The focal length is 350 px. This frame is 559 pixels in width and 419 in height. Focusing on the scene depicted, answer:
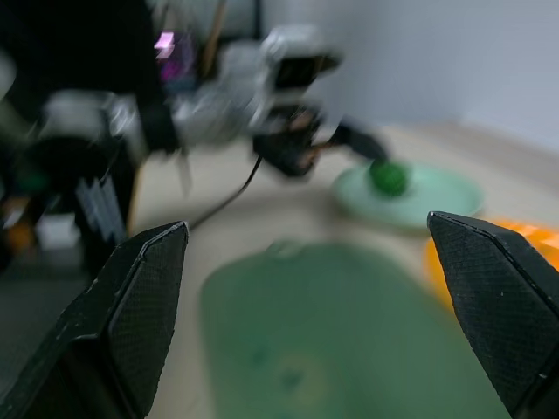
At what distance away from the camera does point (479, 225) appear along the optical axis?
8.2cm

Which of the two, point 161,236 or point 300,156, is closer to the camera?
point 161,236

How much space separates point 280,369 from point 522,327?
219mm

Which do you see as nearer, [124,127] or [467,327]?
[467,327]

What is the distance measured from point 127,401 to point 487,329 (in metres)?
0.074

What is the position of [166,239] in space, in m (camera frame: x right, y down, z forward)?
(-0.026, 0.007, 0.082)

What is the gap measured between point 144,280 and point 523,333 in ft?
0.239

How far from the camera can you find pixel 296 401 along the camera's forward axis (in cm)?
23.3

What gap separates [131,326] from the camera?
0.063 m

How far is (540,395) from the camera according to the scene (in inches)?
2.35

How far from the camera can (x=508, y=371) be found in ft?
0.220

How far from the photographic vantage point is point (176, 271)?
89 mm

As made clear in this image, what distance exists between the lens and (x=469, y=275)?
0.081 m

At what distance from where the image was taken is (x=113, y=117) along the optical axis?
1.062ft

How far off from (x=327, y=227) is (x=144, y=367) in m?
0.369

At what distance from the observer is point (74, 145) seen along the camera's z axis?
29.3cm

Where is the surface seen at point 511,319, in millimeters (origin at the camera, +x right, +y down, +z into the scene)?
(46, 22, 66)

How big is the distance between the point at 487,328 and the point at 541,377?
1.5 centimetres

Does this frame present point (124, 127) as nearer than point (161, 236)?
No

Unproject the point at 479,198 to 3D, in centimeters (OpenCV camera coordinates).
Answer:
(28.2, -1.4, 47.0)

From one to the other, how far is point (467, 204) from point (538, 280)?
45.1 cm
